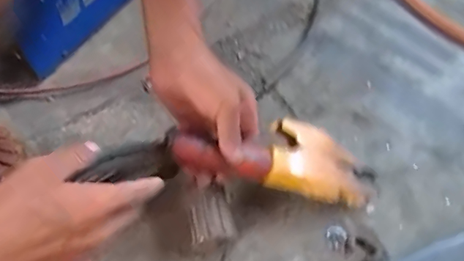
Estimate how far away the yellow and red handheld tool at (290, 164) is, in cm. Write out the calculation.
Opposite edges: (176, 137), (374, 191)
Physical span across the line of sight ≈ 21.6 cm
Span in the image = √((374 − 176)² + (191 − 137)²) = 205 px
Focal length ≈ 460 px
Depth = focal length × physical span / span in the image = 460 × 21.6 / 205 = 48.5 cm
